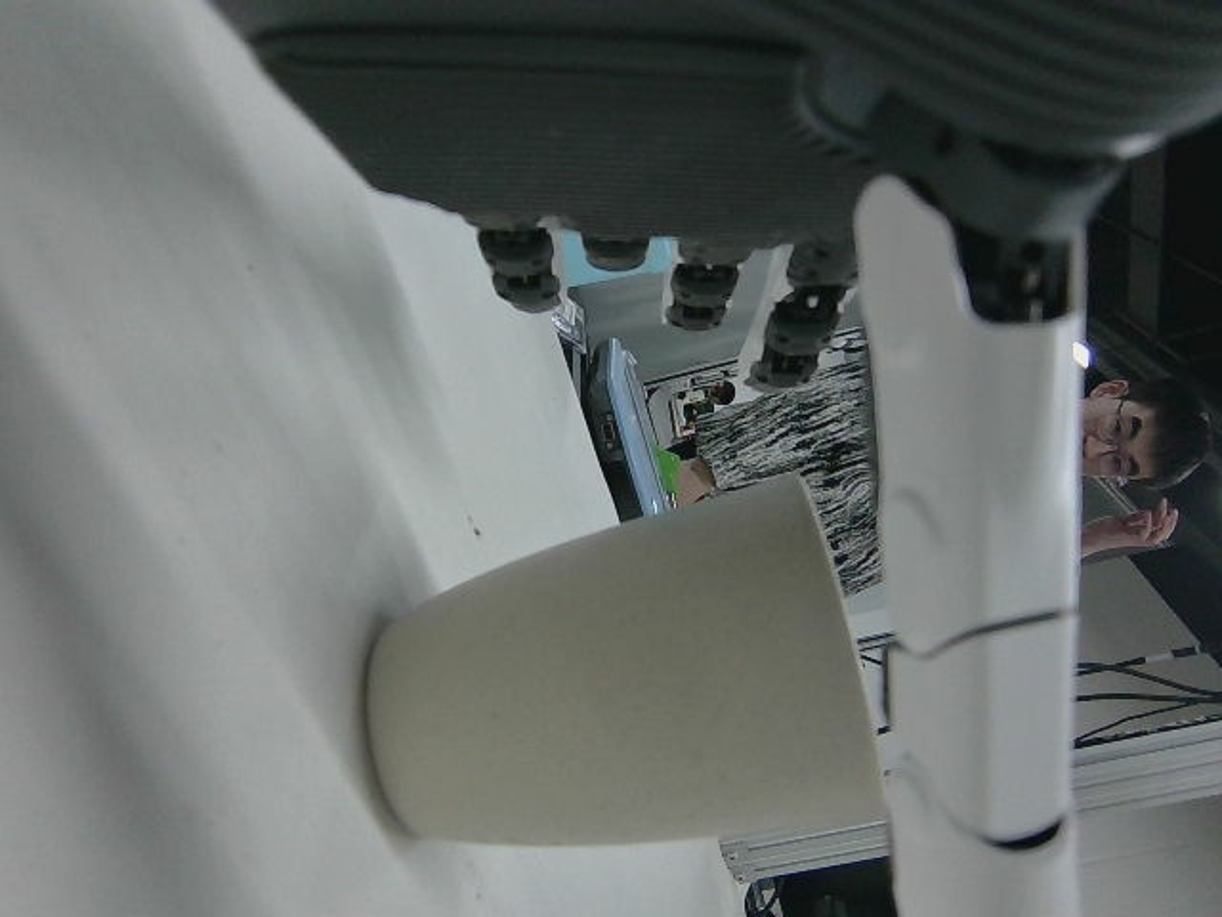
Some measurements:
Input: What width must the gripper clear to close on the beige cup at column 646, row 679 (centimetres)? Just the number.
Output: 6.4
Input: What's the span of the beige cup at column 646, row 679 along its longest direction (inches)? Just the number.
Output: 4.2
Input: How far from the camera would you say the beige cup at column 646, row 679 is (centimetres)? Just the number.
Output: 17.2
